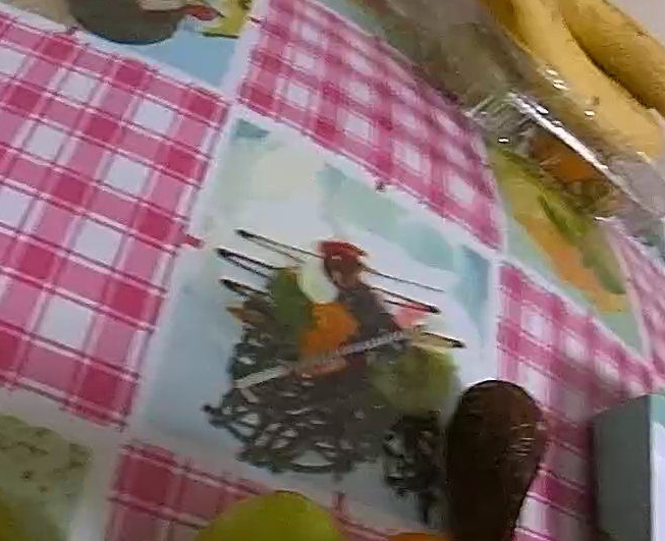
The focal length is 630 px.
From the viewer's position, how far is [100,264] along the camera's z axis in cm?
15.5

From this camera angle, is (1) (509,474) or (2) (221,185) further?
(2) (221,185)

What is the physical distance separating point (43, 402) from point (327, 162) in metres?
0.13

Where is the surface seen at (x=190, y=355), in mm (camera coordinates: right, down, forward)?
(-36, 21, 157)

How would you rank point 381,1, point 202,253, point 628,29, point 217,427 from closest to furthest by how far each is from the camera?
1. point 217,427
2. point 202,253
3. point 628,29
4. point 381,1

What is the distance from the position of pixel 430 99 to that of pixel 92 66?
17.3 centimetres

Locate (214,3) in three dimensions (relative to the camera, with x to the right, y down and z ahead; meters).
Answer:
(-0.044, -0.114, 0.244)

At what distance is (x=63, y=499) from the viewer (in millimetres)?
119

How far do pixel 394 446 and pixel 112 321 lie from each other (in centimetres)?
9.0

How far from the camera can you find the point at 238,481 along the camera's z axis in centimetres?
14.6

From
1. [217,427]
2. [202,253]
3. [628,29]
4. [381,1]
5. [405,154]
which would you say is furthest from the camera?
[381,1]

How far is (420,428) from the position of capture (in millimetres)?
191

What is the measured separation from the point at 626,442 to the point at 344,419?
125 millimetres

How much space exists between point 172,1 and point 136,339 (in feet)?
0.49

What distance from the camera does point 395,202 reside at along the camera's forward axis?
23.5 centimetres

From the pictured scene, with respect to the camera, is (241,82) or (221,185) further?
(241,82)

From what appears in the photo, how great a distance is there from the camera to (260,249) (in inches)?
7.41

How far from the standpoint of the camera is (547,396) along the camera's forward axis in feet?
0.78

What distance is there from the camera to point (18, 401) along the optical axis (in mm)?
125

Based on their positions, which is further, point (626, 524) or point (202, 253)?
point (626, 524)

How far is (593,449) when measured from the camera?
239 mm

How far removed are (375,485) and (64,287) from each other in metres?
0.10

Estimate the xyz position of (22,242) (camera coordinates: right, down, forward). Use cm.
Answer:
(-7.7, -1.0, 14.5)
